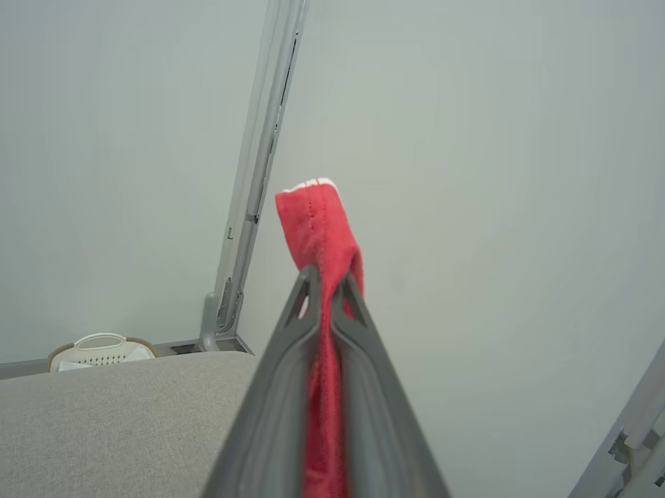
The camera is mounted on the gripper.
From the viewpoint of this photo, the surface at (94, 397) is forty-two centimetres away.
Measured in 3D, the distance from the surface at (102, 379) to the surface at (68, 447) is twelve centimetres.
From where the picture was taken, the surface at (102, 379) is about forty-five centimetres away.
Checking the surface at (41, 467) against the surface at (85, 404), the one with less depth is the surface at (41, 467).
